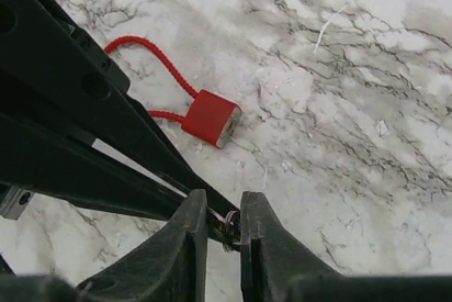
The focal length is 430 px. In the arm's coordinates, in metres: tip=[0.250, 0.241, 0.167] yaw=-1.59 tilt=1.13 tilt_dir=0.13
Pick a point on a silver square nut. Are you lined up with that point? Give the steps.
Silver square nut: at (232, 224)
Where the gripper would land if lowered vertically: (299, 219)
Gap right in the picture ~ -0.004 m
Gap up in the picture ~ -0.008 m
Picture right, in the arm's axes = (cos(yaw), sin(yaw)) = (cos(-1.59), sin(-1.59)) = (-0.019, -1.000)
Picture up, in the arm's axes = (-sin(yaw), cos(yaw)) = (1.000, -0.019)
Move = gap right * picture right + gap up * picture up = -0.004 * (-0.019, -1.000) + (-0.008) * (1.000, -0.019) = (-0.008, 0.004) m
New position = tip + move = (0.250, 0.241) + (-0.008, 0.004) = (0.242, 0.245) m
Length of the move = sqrt((-0.008)**2 + 0.004**2) = 0.009 m
Lined up (within 0.02 m)? 0.009 < 0.02, so yes
